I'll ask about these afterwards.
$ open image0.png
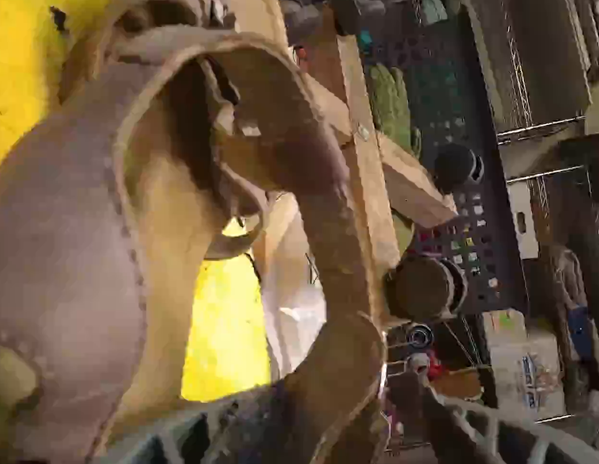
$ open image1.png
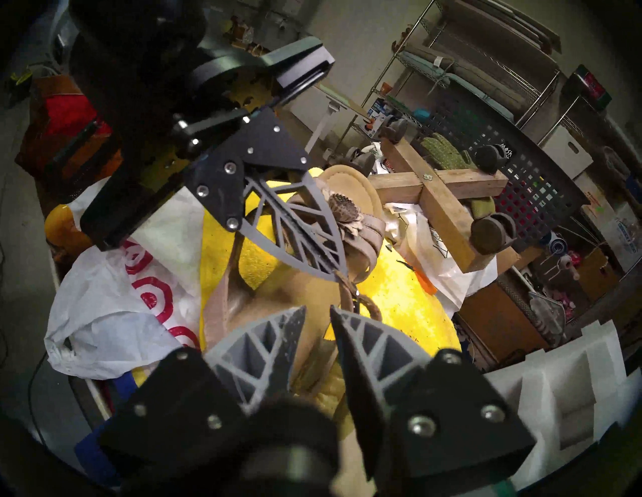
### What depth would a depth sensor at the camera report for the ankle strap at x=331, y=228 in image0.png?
It's 11.5 cm away.

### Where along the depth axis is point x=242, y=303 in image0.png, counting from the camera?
It's 28.0 cm away.

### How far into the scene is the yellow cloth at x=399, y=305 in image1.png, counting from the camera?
It's about 27.4 cm away.

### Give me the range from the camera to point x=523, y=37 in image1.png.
About 123.2 cm.

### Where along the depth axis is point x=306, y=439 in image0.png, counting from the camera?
It's 10.0 cm away.

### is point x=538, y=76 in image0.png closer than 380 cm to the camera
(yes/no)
yes

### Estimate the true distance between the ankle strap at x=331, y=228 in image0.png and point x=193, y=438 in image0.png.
roughly 5.7 cm

